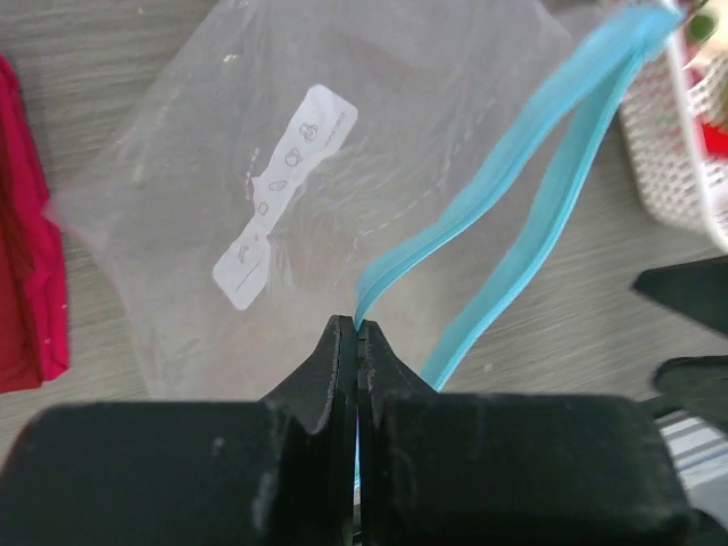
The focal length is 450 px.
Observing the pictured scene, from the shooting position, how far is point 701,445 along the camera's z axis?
513 millimetres

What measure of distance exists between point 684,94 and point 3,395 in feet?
1.813

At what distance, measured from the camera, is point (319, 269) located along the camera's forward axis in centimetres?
36.9

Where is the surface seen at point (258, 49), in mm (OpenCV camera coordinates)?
(-80, -169, 332)

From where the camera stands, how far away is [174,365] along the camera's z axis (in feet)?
1.161

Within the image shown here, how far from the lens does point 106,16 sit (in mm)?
306

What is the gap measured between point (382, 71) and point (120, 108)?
7.82 inches

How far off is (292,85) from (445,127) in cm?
12.9

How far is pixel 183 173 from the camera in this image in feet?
1.093

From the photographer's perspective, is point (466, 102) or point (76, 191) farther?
point (466, 102)

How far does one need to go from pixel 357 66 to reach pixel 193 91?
12.6 cm

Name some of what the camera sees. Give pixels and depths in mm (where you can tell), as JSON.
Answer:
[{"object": "white label", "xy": [284, 193], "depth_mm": 353}, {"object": "zip-top bag", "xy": [284, 171], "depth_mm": 350}, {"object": "zipper", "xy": [555, 203]}]

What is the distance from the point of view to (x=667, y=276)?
0.232m

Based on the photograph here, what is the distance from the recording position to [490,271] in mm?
411

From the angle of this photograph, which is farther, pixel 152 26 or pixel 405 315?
pixel 405 315

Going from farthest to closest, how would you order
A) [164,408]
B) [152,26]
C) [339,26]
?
[339,26]
[152,26]
[164,408]

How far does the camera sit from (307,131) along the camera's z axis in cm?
35.0

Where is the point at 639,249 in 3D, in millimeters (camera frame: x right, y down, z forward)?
(278, -26, 449)
